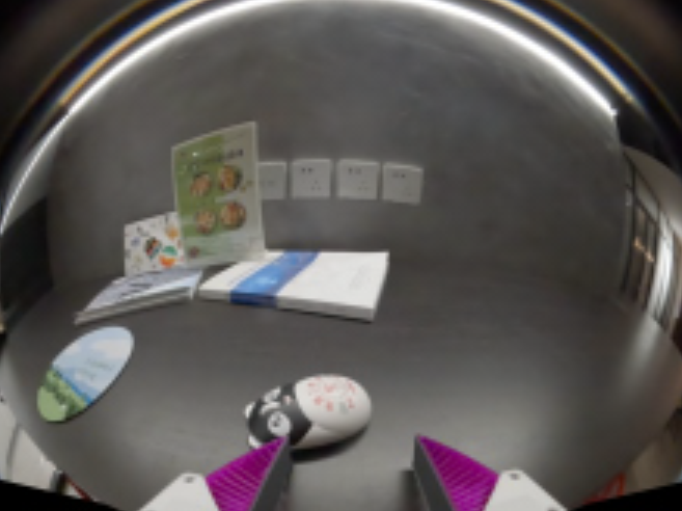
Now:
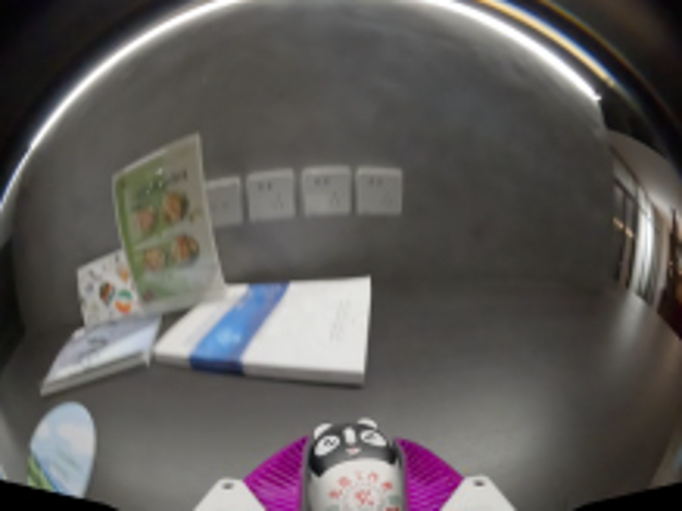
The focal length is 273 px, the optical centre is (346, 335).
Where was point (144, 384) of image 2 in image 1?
[186, 312]
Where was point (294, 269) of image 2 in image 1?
[324, 242]
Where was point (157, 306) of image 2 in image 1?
[200, 261]
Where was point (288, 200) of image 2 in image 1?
[324, 184]
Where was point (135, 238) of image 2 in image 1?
[189, 200]
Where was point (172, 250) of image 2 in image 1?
[222, 214]
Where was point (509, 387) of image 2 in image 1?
[496, 340]
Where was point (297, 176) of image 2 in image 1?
[334, 164]
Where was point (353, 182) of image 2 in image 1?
[380, 173]
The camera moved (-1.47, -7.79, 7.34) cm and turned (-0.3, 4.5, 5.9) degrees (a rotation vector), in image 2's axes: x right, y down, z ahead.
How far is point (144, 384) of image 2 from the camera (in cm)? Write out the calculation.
Same point in image 1: (186, 312)
Lens distortion: too large to triangulate
Depth by eye ≈ 29.0 cm
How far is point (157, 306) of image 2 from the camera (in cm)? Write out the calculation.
Same point in image 1: (200, 261)
Lens distortion: too large to triangulate
Depth by eye ≈ 44.4 cm
